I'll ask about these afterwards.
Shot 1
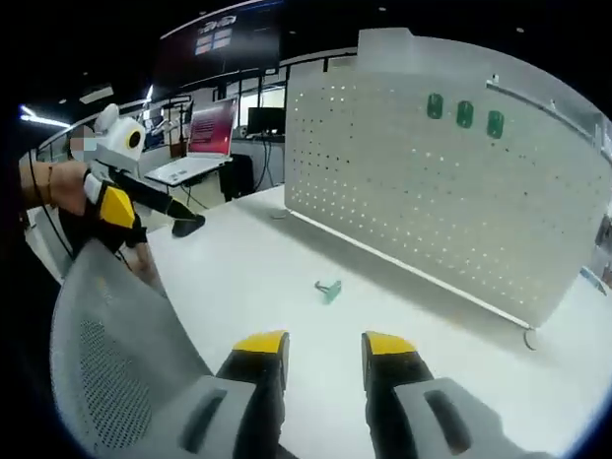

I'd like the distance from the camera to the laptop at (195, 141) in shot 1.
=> 783 millimetres
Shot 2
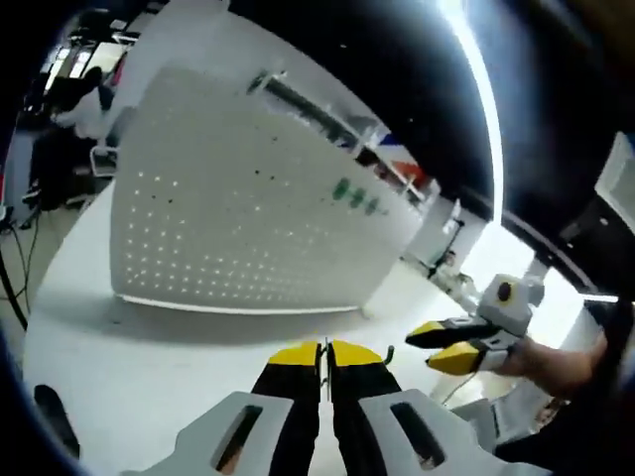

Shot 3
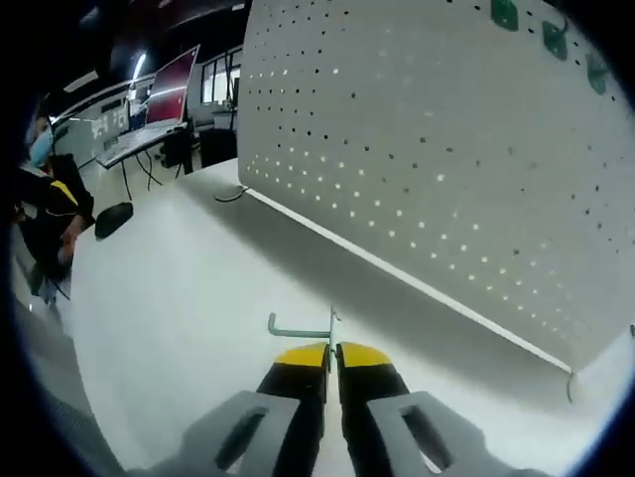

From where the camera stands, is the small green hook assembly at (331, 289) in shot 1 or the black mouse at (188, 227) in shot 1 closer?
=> the small green hook assembly
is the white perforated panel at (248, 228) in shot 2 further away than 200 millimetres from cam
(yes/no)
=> yes
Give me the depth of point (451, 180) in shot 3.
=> 157 millimetres
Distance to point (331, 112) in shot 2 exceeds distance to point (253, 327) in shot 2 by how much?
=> 1805 millimetres
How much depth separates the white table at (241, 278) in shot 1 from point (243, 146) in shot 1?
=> 2189 millimetres
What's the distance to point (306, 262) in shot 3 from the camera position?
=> 242 millimetres
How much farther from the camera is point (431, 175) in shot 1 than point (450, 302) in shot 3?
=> 76 millimetres
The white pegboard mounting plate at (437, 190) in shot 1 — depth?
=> 292 millimetres
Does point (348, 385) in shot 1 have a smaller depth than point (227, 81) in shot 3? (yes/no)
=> yes
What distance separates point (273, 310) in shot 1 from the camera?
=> 295 millimetres
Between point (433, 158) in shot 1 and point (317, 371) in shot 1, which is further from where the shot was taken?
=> point (433, 158) in shot 1
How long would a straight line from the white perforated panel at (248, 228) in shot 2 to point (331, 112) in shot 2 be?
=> 2441 millimetres
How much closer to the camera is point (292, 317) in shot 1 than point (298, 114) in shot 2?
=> 2124 millimetres
